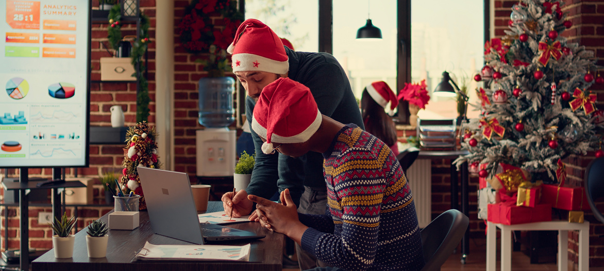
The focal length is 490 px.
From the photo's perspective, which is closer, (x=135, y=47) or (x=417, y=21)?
(x=135, y=47)

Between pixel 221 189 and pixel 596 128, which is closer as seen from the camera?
pixel 596 128

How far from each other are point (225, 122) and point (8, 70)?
199 centimetres

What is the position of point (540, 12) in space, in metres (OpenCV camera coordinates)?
(1.61, -0.83, 3.30)

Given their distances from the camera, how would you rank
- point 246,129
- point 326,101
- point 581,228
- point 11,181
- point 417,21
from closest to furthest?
point 326,101, point 11,181, point 581,228, point 246,129, point 417,21

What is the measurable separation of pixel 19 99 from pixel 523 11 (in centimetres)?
314

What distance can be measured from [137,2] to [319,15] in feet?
5.67

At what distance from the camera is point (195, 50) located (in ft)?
13.8

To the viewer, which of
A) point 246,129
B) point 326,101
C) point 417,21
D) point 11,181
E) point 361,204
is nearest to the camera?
point 361,204

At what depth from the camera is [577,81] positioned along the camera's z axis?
3277 mm

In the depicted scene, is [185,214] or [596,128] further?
[596,128]

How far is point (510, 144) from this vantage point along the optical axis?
3.36 metres

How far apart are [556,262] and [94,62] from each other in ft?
12.6

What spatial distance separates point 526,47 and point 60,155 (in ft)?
9.96

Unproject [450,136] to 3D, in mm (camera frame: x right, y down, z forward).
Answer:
(1220, 8, 4016)

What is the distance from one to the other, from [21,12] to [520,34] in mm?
3051

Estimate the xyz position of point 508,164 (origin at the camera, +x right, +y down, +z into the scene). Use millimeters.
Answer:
(1437, 205, 3406)

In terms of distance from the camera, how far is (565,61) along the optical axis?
3250mm

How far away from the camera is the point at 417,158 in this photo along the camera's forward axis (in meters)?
4.07

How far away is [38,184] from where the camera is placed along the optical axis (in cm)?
241

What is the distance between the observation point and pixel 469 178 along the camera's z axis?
14.4 ft

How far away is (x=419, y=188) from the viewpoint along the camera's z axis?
4293 mm

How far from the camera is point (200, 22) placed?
4207 millimetres
